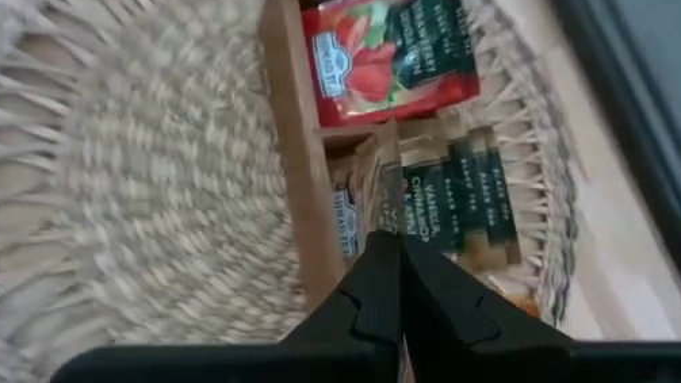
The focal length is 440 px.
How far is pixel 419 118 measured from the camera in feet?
0.673

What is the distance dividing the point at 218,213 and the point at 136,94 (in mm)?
73

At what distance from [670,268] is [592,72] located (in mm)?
163

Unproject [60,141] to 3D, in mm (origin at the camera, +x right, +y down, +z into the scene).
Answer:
(-132, -24, 209)

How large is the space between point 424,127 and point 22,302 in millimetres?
194

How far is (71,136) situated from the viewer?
0.692 ft

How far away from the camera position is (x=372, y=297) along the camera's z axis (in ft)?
0.237

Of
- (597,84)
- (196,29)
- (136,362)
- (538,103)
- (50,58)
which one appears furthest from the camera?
(597,84)

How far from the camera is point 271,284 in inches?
9.04

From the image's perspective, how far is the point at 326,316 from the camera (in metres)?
0.066

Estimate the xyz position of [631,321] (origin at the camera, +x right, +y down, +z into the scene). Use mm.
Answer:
(209, 93, 310)

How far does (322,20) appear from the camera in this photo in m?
0.212

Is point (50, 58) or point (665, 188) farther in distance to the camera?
point (665, 188)

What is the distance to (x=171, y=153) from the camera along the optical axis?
22.4cm

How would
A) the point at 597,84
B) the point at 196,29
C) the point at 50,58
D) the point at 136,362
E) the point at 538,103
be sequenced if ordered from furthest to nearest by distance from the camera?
1. the point at 597,84
2. the point at 538,103
3. the point at 196,29
4. the point at 50,58
5. the point at 136,362

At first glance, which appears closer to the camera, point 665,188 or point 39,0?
point 39,0

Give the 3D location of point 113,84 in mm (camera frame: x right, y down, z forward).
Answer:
(-113, -53, 220)

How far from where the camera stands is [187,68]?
0.233 meters

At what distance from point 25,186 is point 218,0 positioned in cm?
13.5

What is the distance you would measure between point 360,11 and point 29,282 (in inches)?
7.62

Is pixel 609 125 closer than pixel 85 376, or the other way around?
pixel 85 376

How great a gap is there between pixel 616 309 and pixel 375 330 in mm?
318

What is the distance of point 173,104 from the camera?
0.228 m
